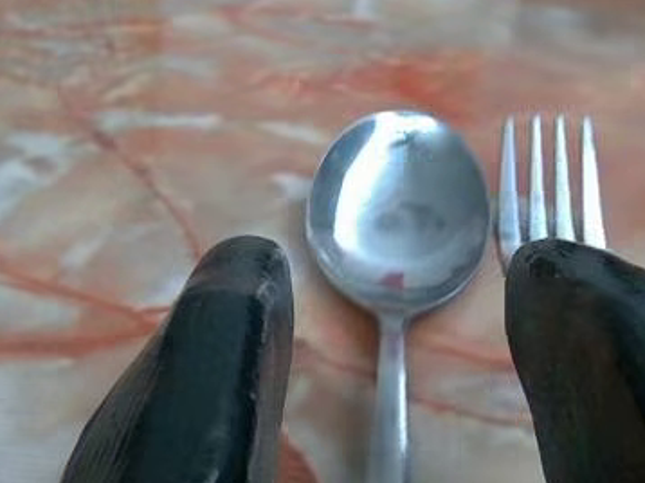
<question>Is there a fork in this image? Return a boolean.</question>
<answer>True</answer>
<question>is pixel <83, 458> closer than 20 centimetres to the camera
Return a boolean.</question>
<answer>True</answer>
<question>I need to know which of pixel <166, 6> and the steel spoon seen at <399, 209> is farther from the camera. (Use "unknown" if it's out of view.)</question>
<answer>Pixel <166, 6> is more distant.</answer>
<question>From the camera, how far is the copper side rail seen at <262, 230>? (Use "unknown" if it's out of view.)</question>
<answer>unknown</answer>
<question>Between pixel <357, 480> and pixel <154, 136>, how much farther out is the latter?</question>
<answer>Something like 9 centimetres.</answer>
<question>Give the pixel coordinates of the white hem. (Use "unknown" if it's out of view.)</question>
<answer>unknown</answer>
